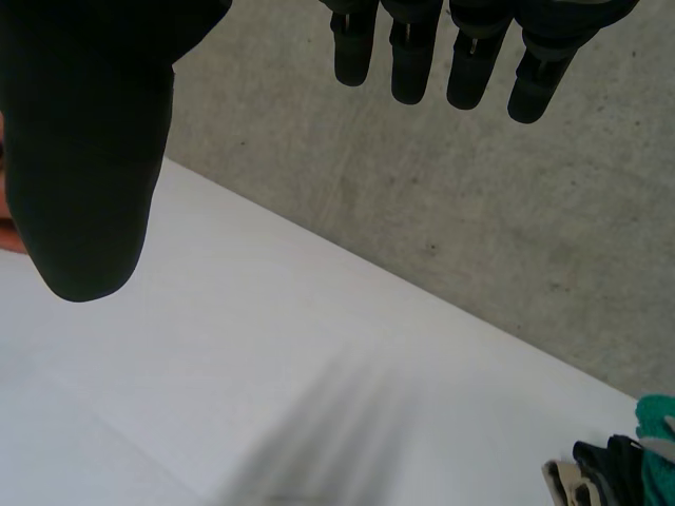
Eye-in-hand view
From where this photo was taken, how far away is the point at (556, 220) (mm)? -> 638 mm
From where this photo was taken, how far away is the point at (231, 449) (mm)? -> 296 mm
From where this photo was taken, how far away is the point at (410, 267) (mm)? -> 744 mm
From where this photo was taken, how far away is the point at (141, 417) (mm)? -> 294 mm
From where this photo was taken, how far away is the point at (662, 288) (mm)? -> 602 mm
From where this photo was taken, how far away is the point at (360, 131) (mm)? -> 728 mm
